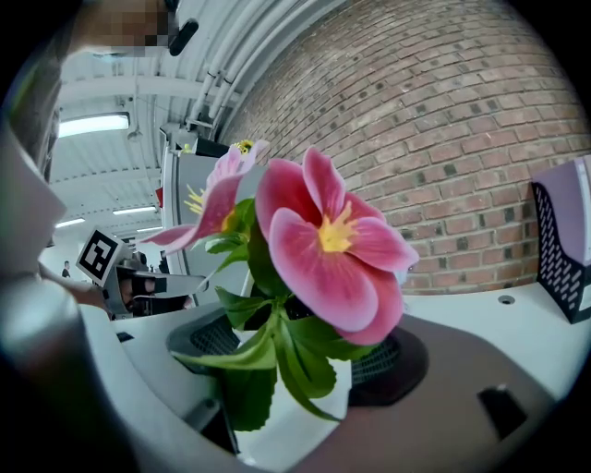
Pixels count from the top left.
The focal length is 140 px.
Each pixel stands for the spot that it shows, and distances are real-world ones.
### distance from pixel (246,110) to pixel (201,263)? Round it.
1.50 metres

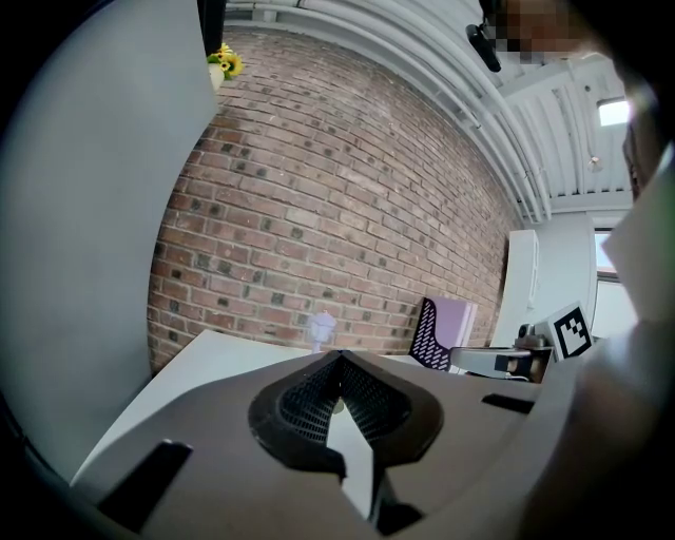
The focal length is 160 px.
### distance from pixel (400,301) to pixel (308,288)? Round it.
0.43 metres

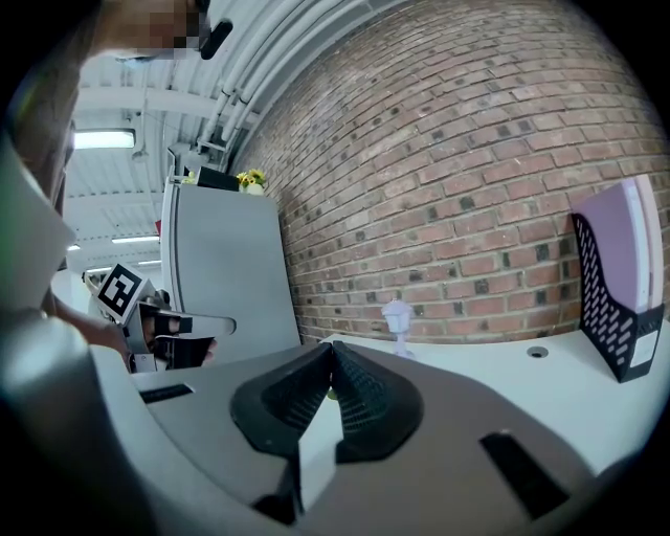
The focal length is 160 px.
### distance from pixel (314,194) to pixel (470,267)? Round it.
0.70 metres

